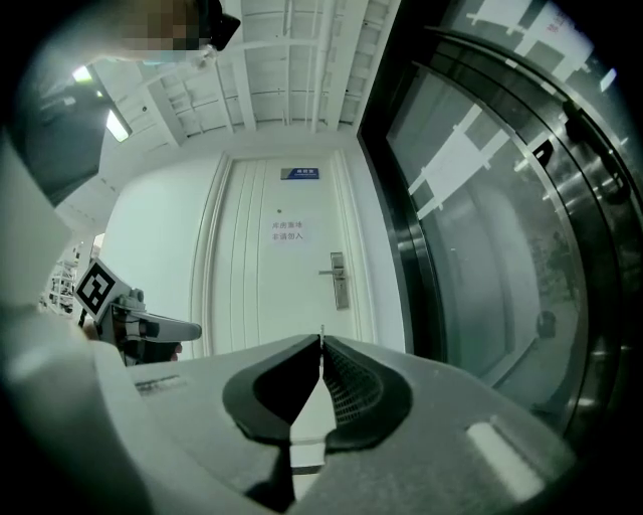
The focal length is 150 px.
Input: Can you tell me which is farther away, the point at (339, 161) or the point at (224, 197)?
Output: The more distant is the point at (339, 161).
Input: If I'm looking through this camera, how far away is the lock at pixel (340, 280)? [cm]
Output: I'd estimate 85.1 cm.
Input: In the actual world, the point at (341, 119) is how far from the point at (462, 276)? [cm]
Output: Roughly 178.5 cm.
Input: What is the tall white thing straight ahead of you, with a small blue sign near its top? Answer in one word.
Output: Door
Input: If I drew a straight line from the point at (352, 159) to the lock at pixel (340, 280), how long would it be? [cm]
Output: Roughly 101.1 cm in a straight line.
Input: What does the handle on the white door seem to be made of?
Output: Shiny metal
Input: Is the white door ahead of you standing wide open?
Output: No, it's closed
